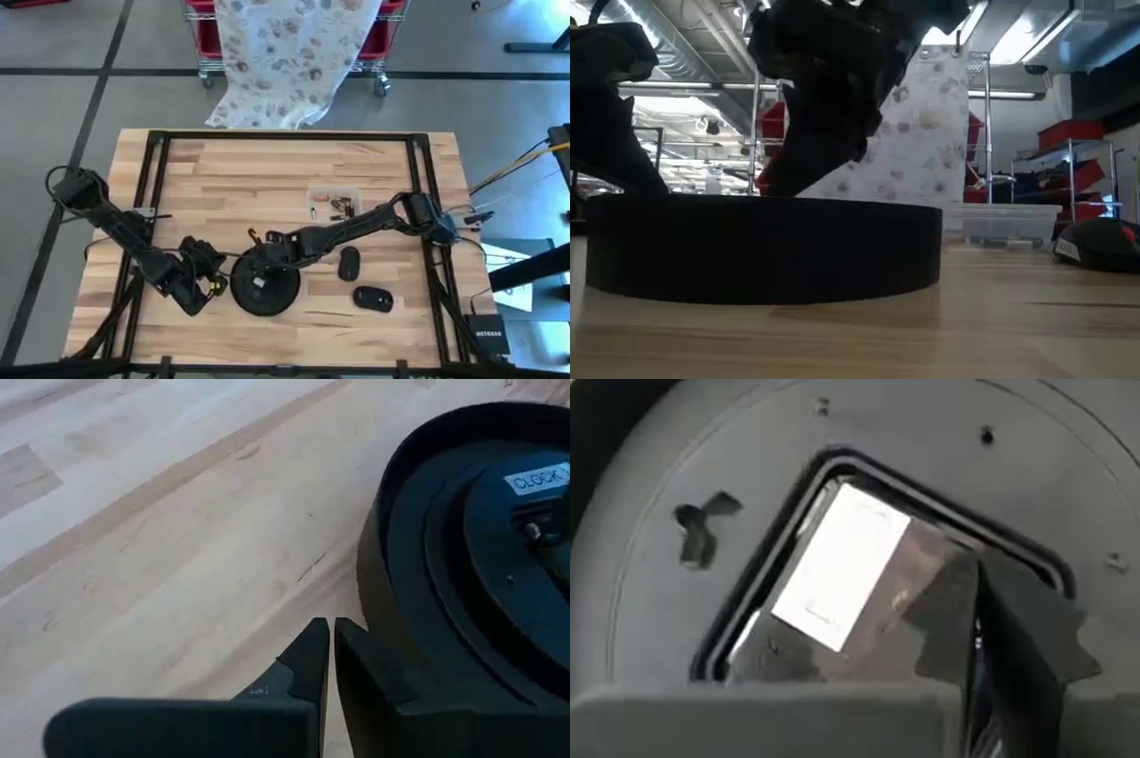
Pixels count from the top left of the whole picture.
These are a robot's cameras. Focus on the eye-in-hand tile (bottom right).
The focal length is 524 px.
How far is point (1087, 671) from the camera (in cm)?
6.0
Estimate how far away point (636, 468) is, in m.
0.14
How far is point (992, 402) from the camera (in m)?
0.13
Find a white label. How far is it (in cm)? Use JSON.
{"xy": [840, 575], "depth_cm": 12.5}
